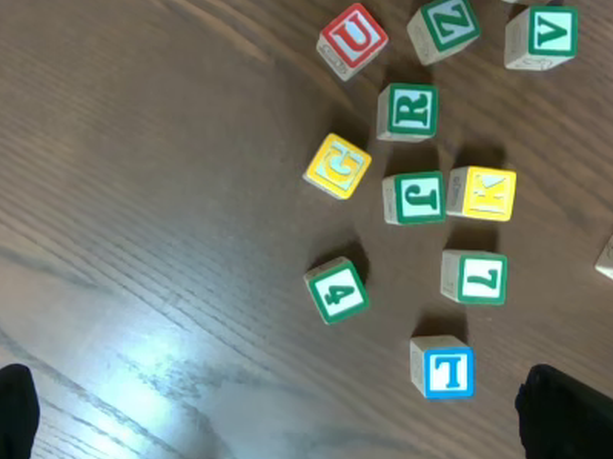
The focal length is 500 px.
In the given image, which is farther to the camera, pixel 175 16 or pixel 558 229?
pixel 558 229

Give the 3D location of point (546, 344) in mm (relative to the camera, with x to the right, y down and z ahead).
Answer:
(161, 77, 347)

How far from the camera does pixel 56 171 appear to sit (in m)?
0.316

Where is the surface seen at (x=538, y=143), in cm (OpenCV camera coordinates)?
(15.4, -5.7, 34.0)

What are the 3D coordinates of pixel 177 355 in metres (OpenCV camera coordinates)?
(-0.086, 0.083, 0.328)

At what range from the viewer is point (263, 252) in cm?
32.9

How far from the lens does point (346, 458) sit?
0.340 metres

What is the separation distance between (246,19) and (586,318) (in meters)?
0.302

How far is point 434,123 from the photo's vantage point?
0.992 ft

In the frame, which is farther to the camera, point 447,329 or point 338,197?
point 447,329

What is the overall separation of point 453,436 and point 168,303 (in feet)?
0.696

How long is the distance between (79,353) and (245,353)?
0.110m

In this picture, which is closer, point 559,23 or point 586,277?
point 559,23

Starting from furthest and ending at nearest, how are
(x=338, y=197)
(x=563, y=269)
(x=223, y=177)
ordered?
(x=563, y=269) → (x=223, y=177) → (x=338, y=197)

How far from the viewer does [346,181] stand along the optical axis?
0.302 m

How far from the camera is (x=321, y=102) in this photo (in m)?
0.327

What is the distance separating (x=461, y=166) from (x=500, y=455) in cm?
19.7

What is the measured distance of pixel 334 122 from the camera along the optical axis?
32.9 centimetres

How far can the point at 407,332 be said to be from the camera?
339mm

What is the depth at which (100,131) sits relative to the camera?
12.47 inches

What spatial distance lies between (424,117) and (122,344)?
0.791 ft

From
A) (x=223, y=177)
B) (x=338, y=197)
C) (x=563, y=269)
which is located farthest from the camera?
(x=563, y=269)
